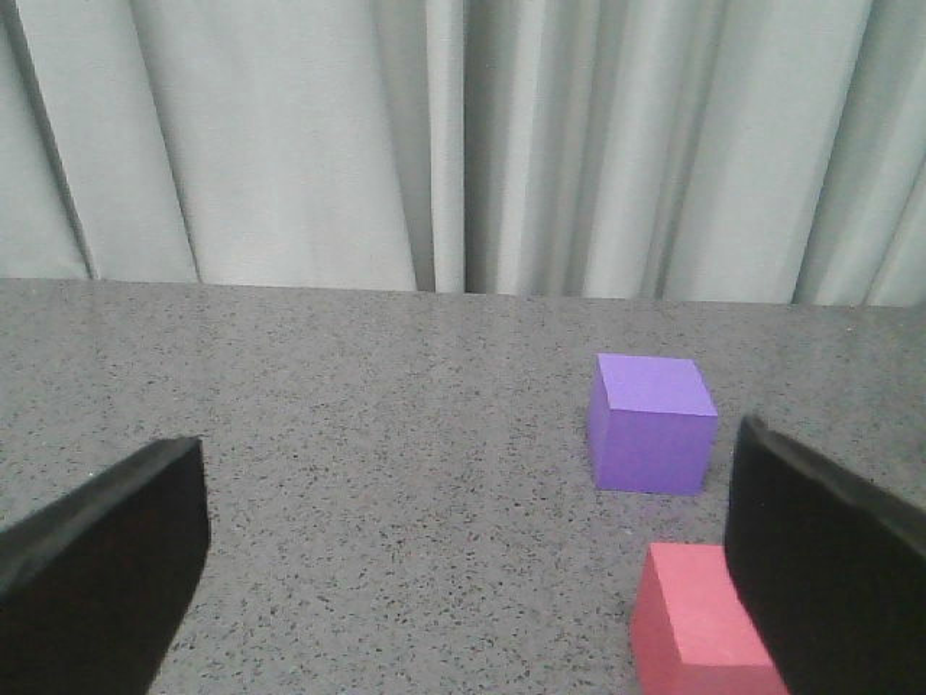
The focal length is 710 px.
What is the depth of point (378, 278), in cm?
64.5
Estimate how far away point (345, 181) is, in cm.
60.4
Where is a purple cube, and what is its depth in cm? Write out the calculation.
Location: (651, 409)
Edge pixels: (647, 492), (656, 357)
Apparent size = √((656 − 647)² + (492 − 357)²) = 135 px
Physical size ≈ 8.2 cm
Distance = focal length × physical size / apparent size = 710 × 8.2 / 135 = 43.1 cm
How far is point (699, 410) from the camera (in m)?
0.400
